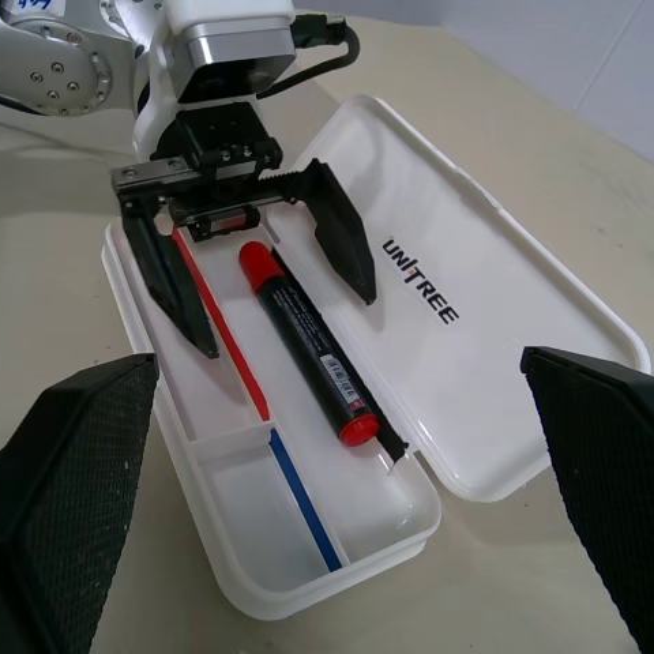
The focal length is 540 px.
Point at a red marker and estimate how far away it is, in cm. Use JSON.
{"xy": [353, 421], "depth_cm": 21.9}
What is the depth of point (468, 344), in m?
0.230
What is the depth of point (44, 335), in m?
0.234
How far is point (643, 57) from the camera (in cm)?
58.3
